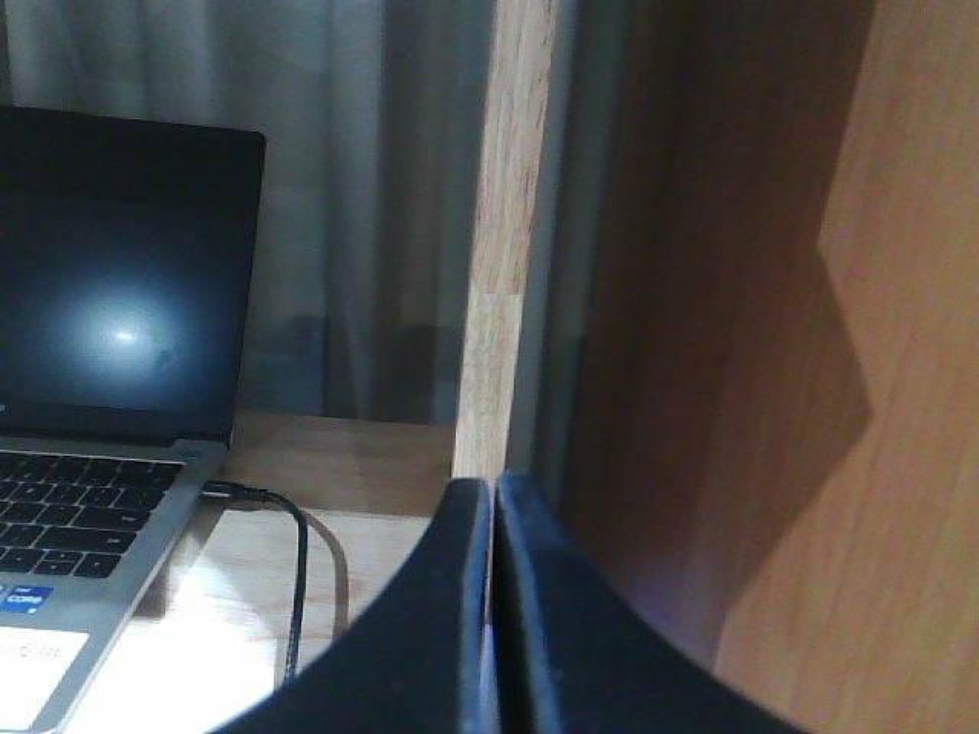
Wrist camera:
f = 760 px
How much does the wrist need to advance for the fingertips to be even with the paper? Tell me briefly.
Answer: Approximately 0.150 m.
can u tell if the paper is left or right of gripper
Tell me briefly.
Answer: Left!
